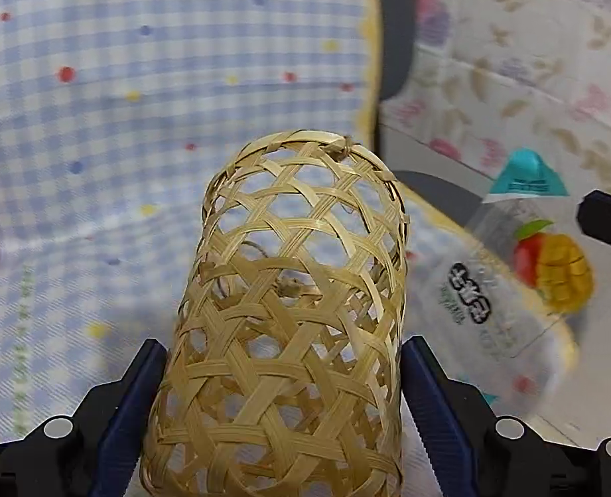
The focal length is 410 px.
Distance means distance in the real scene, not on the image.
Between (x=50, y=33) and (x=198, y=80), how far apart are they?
0.541ft

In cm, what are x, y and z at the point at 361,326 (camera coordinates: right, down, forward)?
(1.4, 2.0, 10.3)

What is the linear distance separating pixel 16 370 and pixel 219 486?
0.831 feet

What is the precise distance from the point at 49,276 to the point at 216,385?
1.026ft

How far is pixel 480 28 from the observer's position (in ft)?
1.914

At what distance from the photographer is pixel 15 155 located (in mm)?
320

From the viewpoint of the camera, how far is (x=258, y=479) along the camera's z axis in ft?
0.244

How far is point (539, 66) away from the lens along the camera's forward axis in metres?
0.534

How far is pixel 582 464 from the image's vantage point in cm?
6.5

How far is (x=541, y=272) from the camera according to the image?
0.194 meters

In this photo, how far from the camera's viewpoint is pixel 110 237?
38.6 cm

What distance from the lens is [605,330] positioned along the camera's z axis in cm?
56.4

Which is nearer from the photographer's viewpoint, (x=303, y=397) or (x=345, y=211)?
(x=303, y=397)

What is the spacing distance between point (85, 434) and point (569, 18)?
28.10 inches

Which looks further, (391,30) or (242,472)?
(391,30)

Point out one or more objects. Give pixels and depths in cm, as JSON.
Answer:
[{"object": "blue checked cloth", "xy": [119, 69], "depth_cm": 34.1}, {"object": "wrapper", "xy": [510, 281], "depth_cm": 21.6}, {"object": "woven bamboo basket", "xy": [284, 354], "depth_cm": 8.8}]

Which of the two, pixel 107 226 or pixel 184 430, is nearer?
pixel 184 430

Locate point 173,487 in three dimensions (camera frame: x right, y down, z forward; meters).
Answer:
(-0.029, 0.054, 0.077)
